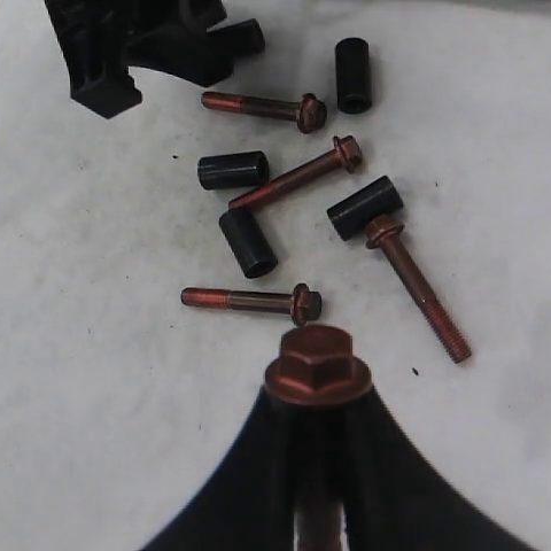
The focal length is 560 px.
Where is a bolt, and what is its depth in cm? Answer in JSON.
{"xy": [317, 367], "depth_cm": 9.5}
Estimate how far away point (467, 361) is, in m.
0.250
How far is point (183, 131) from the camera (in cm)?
32.2
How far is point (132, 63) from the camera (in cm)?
27.0
